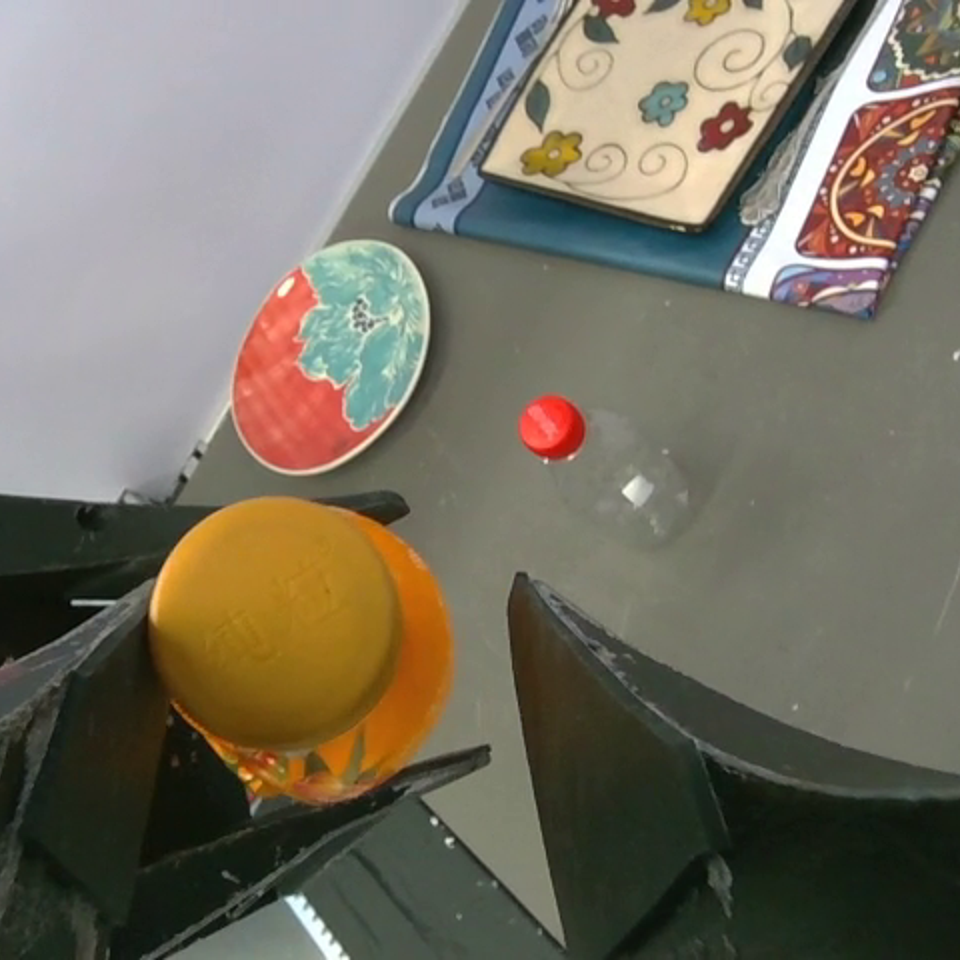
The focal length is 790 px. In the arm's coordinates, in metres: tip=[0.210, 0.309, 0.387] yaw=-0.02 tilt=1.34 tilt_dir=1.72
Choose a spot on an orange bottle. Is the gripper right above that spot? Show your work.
Orange bottle: pixel (301, 625)
Spot straight below the gripper: (346, 592)
Gap right in the picture: about 0.011 m, after correcting for the viewing angle (in raw pixels, the point is left of the landing spot)
Gap up in the picture: about -0.014 m
Picture right, in the arm's axes = (cos(yaw), sin(yaw)) = (cos(-0.02), sin(-0.02)) = (1.000, -0.020)
Picture up, in the arm's axes = (-sin(yaw), cos(yaw)) = (0.020, 1.000)
Move = gap right * picture right + gap up * picture up = 0.011 * (1.000, -0.020) + (-0.014) * (0.020, 1.000) = (0.011, -0.014) m
Goal = tip + move = (0.210, 0.309) + (0.011, -0.014) = (0.221, 0.295) m
Distance to move = sqrt(0.011^2 + (-0.014)^2) = 0.018 m
Lined up (within 0.02 m)? 0.018 < 0.02, so yes
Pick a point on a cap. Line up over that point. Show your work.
Cap: pixel (551, 425)
Spot straight below the gripper: (346, 592)
Gap right in the picture: about -0.032 m, after correcting for the viewing angle (in raw pixels, the point is right of the landing spot)
Gap up in the picture: about 0.137 m
Picture right, in the arm's axes = (cos(yaw), sin(yaw)) = (cos(-0.02), sin(-0.02)) = (1.000, -0.020)
Picture up, in the arm's axes = (-sin(yaw), cos(yaw)) = (0.020, 1.000)
Move = gap right * picture right + gap up * picture up = -0.032 * (1.000, -0.020) + 0.137 * (0.020, 1.000) = (-0.029, 0.138) m
Goal = tip + move = (0.210, 0.309) + (-0.029, 0.138) = (0.181, 0.447) m
Distance to move = sqrt((-0.029)^2 + 0.138^2) = 0.141 m
Lined up already (within 0.02 m)? 0.141 >= 0.02, so no
